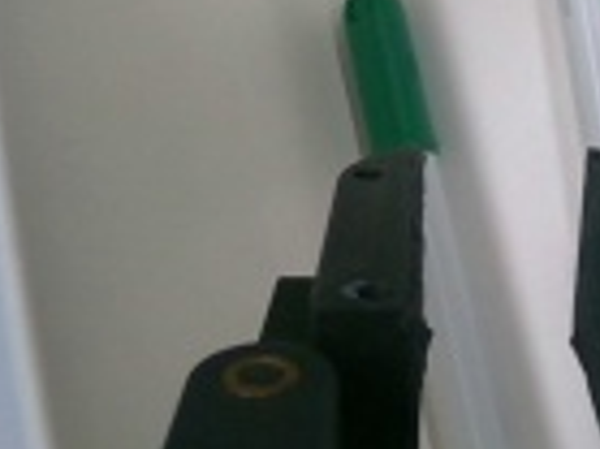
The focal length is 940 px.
Prompt: The purple-capped marker @ (593, 36) is how far from the camera? Round it. Reply in plain English.
Response: Estimated at 0.22 m.

Prompt: Is the dark green marker @ (390, 75) at less than 0.5 m from the camera?
Response: Yes.

Prompt: depth of the spot at pixel (45, 438)
Round it. Reply in plain English.
Response: Close to 0.10 m.

Prompt: Along the viewing direction, how far away is the spot at pixel (287, 92)? Round it. Reply in plain English.
Response: Estimated at 0.21 m.

Prompt: Straight-line distance, the dark green marker @ (390, 75) to the purple-capped marker @ (593, 36)? Round it. Reply in plain English.
Response: Around 0.05 m, point to point.

Prompt: Which sits further from the lens, the spot at pixel (41, 416) or the spot at pixel (343, 75)? Reply in plain English.
Response: I'd go with the spot at pixel (343, 75).

